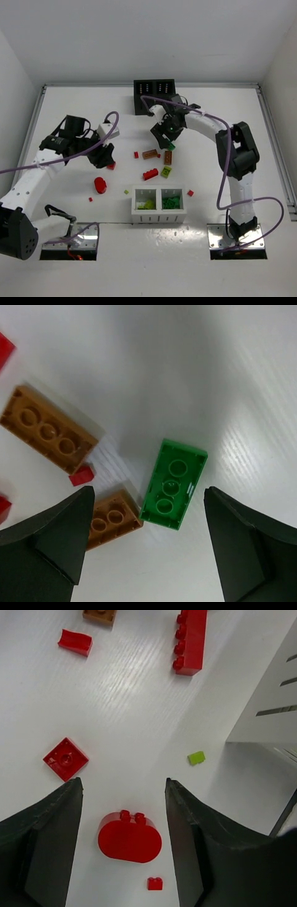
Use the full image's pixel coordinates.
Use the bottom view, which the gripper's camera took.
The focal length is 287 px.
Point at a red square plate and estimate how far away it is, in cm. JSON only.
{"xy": [66, 759], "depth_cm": 28.1}
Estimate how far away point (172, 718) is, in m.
0.308
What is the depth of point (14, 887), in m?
0.070
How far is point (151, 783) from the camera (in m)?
0.309
